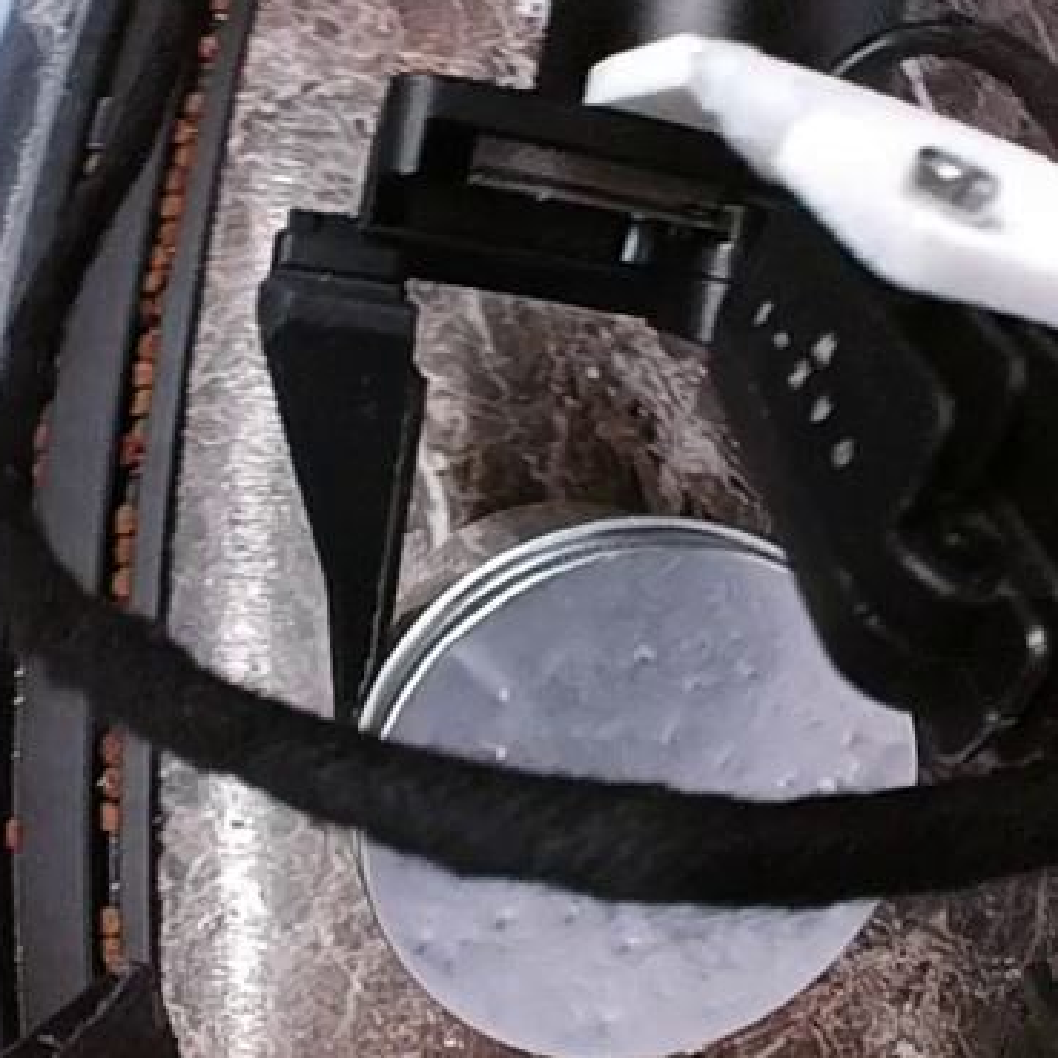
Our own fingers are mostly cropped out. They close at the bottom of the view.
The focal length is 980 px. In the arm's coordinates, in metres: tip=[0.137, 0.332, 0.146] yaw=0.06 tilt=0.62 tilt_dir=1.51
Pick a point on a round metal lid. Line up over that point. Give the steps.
Round metal lid: at (626, 649)
Spot straight below the gripper: (565, 946)
Gap right in the image ≈ 0.008 m
Gap up in the image ≈ 0.043 m
Image right, in the arm's axes = (cos(yaw), sin(yaw)) = (cos(0.06), sin(0.06)) = (0.998, 0.060)
Image up, in the arm's axes = (-sin(yaw), cos(yaw)) = (-0.060, 0.998)
Move = gap right × image right + gap up × image up = 0.008 × (0.998, 0.060) + 0.043 × (-0.060, 0.998) = (0.005, 0.043) m
Goal = tip + move = (0.137, 0.332) + (0.005, 0.043) = (0.142, 0.375) m
Distance to move = √(0.005² + 0.043²) = 0.043 m
Already lined up (within 0.02 m)? 0.043 ≥ 0.02, so no
